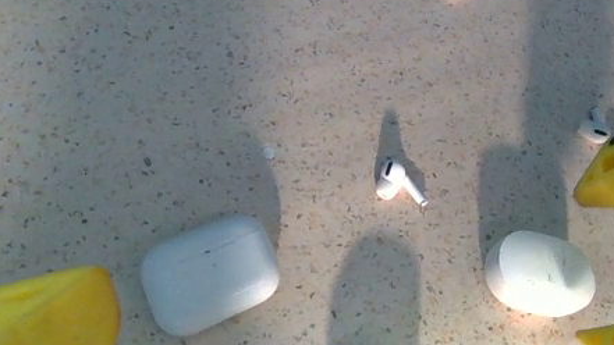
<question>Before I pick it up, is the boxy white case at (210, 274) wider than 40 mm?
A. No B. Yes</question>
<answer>B. Yes</answer>
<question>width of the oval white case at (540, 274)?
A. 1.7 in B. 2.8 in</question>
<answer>A. 1.7 in</answer>
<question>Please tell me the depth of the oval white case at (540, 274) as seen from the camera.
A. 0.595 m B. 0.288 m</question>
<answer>B. 0.288 m</answer>
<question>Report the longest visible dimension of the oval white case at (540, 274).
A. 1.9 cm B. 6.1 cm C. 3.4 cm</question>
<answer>B. 6.1 cm</answer>
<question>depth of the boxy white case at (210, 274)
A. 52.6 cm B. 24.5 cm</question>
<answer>B. 24.5 cm</answer>
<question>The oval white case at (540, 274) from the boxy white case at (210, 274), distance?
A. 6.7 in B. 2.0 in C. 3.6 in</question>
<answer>A. 6.7 in</answer>
